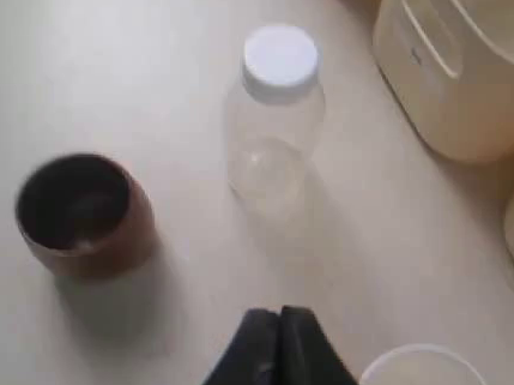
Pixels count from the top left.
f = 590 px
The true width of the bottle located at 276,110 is 2 inches.
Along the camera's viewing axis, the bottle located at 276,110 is 12 inches out.
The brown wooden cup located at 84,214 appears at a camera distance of 15 inches.
